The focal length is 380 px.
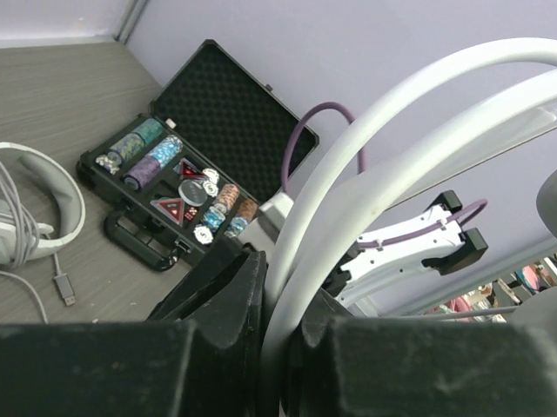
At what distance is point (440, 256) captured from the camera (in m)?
0.514

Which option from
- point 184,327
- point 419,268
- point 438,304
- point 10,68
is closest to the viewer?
point 184,327

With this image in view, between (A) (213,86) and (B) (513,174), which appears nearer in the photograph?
(B) (513,174)

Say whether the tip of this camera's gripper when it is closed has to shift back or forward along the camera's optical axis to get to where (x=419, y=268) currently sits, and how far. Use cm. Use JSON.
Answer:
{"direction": "forward", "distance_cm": 41.1}

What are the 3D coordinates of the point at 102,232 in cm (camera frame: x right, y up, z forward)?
(-29.6, -4.0, 63.1)

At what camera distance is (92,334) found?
0.033m

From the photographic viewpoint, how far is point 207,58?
31.90 inches

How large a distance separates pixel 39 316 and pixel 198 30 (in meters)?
0.707

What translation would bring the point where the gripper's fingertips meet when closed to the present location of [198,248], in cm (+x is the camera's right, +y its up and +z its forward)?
(-14.2, -5.3, 53.4)

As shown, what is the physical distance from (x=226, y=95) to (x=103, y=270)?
44.8cm

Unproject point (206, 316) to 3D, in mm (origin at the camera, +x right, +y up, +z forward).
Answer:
(-15, -23, 81)

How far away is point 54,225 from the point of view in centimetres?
58.5

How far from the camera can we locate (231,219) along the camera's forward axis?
77.3 cm

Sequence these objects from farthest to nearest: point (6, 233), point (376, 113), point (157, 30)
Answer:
point (157, 30) > point (6, 233) > point (376, 113)

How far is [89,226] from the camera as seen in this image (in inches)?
24.50

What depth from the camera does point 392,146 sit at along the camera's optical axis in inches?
32.97

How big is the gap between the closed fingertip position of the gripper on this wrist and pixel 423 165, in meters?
0.082

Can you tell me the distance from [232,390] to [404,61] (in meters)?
0.808

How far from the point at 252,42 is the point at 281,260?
852 millimetres

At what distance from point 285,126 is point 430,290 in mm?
496

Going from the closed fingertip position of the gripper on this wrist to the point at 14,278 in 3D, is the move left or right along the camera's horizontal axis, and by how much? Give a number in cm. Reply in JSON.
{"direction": "left", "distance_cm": 36.0}

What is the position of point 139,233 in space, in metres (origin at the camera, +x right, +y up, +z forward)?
(-0.244, -0.044, 0.661)

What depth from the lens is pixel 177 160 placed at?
0.769 metres

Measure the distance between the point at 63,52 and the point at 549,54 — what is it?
0.930 m

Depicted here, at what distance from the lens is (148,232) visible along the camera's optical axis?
66.8 centimetres

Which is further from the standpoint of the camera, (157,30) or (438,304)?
(157,30)

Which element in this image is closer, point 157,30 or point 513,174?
point 513,174
